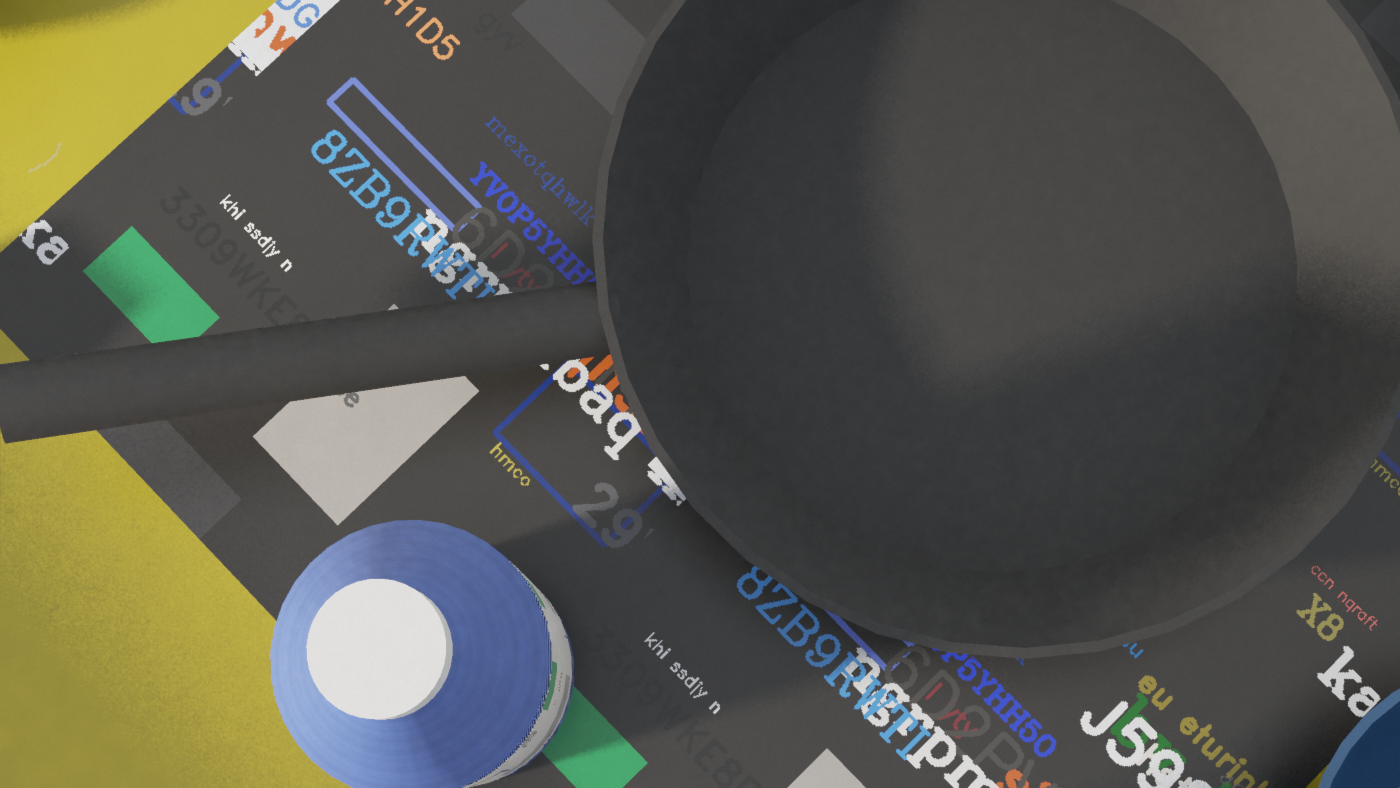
The distance from the bottle at (419, 660) to the pan at (941, 305) is 0.251 m.
The bottle at (419, 660) is at a depth of 0.472 m.
The camera is separated from the pan at (941, 305) by 0.666 m.
Straight-line distance, pixel (976, 103) to pixel (1076, 5): 0.045 m.
The camera depth at pixel (514, 590) is 0.524 m.
Measured from the camera, pixel (1210, 525) is 0.643 m away.
Along the camera's viewing axis, pixel (480, 113) is 0.679 m out.
In this image, the depth of pixel (787, 687) is roughly 0.653 m.
